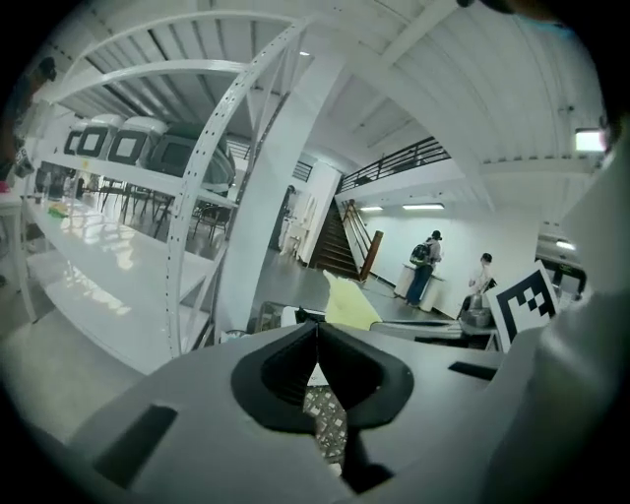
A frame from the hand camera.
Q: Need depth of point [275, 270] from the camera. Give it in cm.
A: 256.1 centimetres
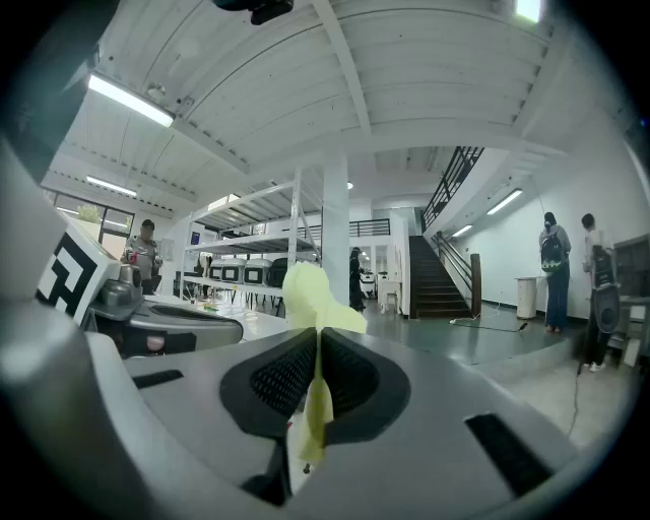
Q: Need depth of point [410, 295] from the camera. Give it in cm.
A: 289.1 centimetres
